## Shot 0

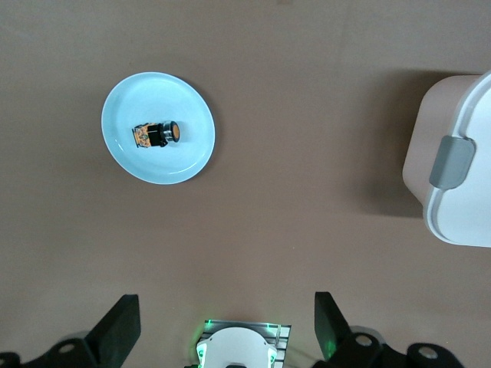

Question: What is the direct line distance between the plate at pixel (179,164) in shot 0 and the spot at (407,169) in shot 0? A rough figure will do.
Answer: 38 cm

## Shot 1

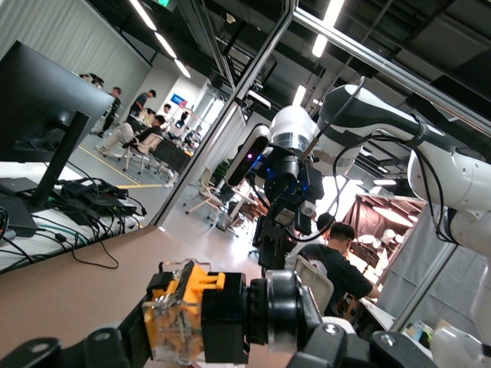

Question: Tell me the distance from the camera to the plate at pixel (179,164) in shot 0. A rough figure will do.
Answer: 52 cm

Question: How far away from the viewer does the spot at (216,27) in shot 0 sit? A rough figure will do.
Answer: 44 cm

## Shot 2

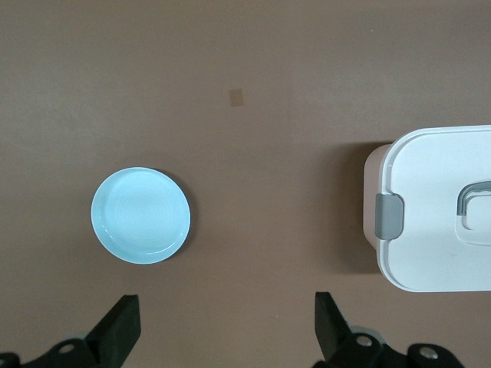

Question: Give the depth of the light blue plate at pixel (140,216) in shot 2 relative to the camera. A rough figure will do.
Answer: 57 cm

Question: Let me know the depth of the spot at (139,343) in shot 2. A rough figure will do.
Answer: 61 cm

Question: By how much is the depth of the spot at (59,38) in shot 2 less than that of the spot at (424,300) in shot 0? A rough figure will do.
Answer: 11 cm

